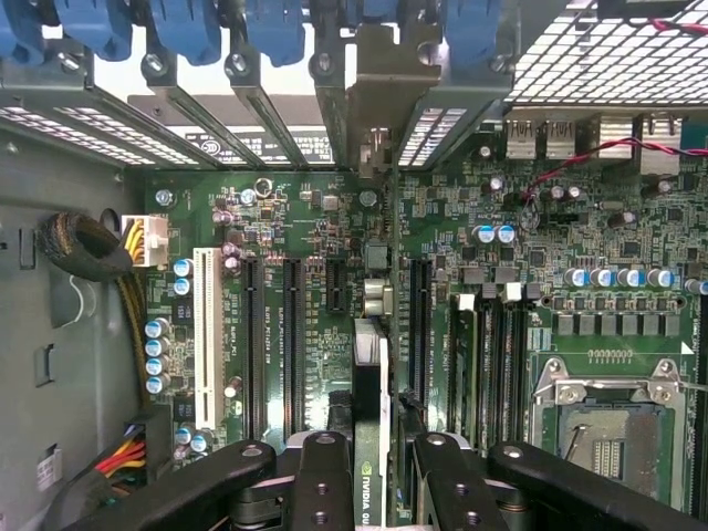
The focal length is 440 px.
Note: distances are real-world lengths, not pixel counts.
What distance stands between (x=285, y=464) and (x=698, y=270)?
8.70 inches

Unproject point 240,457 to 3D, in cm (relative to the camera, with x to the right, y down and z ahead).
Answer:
(-2.5, 4.1, 9.5)

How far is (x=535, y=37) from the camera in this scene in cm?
11.4

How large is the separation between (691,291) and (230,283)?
22.6 centimetres

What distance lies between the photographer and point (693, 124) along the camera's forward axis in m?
0.191

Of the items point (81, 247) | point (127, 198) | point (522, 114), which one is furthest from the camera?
point (127, 198)

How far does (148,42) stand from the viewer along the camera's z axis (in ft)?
0.330

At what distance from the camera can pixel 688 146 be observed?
20.3cm

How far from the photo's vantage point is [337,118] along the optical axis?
0.437 feet

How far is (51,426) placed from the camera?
0.161m

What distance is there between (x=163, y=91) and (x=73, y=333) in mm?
116

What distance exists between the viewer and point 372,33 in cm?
9.9

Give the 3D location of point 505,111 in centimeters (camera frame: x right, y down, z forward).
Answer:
(6.3, -6.6, 17.9)

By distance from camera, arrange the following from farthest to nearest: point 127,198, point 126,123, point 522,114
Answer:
point 127,198
point 522,114
point 126,123

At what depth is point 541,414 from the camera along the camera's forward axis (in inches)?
8.47

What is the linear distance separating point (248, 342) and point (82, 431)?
0.077 m

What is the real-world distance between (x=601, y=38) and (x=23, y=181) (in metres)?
0.186

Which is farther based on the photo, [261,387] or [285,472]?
[261,387]

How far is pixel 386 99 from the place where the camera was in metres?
0.112

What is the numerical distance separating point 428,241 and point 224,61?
134mm

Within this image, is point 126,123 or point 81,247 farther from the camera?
point 81,247

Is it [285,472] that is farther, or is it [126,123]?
[126,123]

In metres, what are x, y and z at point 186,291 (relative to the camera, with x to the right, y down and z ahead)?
(-0.080, 0.010, 0.210)
